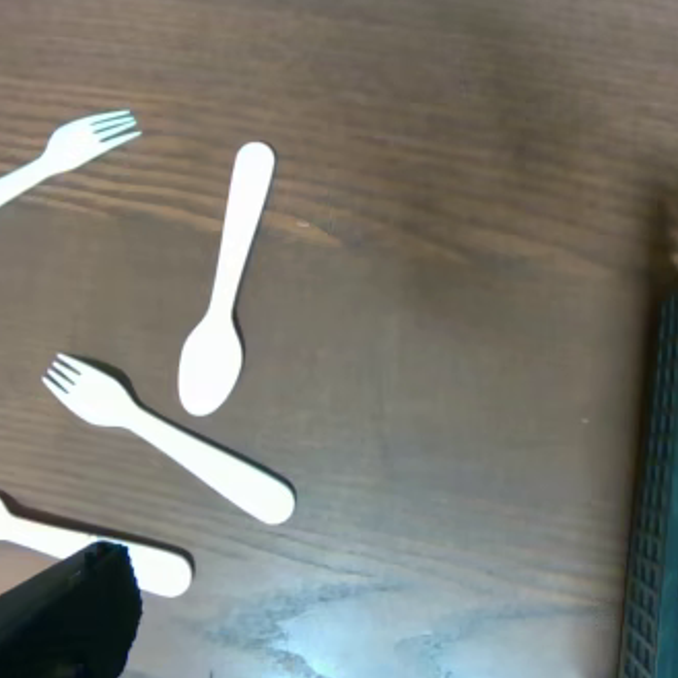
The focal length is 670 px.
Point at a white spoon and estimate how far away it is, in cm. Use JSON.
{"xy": [213, 349], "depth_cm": 37.8}
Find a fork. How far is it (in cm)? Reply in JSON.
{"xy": [97, 132], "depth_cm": 39.7}
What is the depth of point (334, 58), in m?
0.405
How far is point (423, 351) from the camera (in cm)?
37.9
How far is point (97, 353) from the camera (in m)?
0.380
